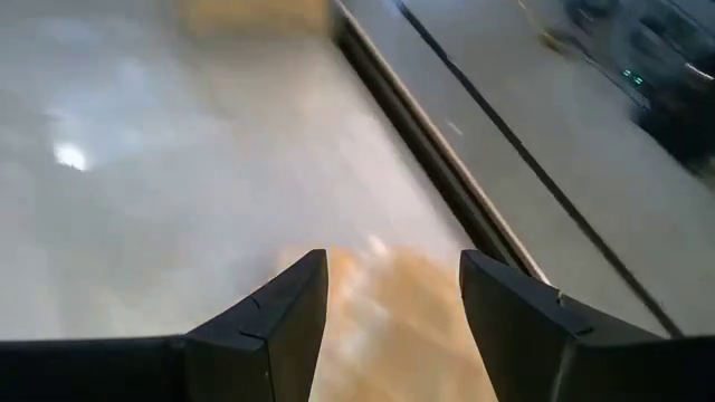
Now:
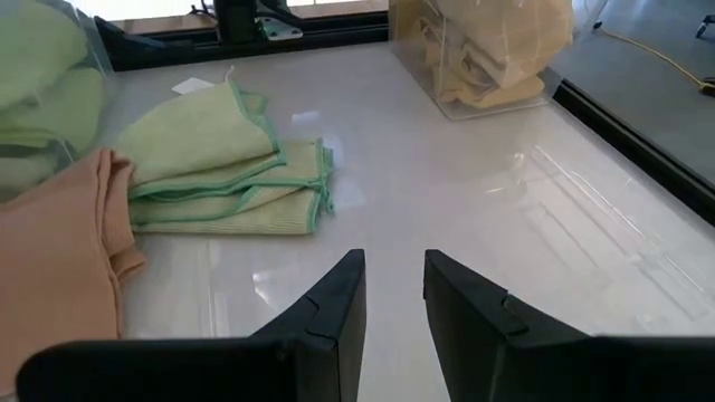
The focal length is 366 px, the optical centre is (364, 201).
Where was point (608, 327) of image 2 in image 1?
hidden
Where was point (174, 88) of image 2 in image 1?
out of view
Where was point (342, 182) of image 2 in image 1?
out of view
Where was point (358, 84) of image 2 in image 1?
out of view
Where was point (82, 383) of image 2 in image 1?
on the gripper
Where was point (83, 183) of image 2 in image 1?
out of view
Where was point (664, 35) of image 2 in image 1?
out of view
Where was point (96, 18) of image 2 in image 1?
out of view
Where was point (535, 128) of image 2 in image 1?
[290, 78]
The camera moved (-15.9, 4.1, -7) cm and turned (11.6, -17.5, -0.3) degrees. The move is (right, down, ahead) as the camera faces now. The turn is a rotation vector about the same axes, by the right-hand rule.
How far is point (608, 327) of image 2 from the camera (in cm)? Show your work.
In image 1: hidden, so can't triangulate
Depth by eye ≈ 25.5 cm
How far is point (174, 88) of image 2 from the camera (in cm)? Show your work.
In image 1: out of view, so can't triangulate
Depth by eye ≈ 44.0 cm
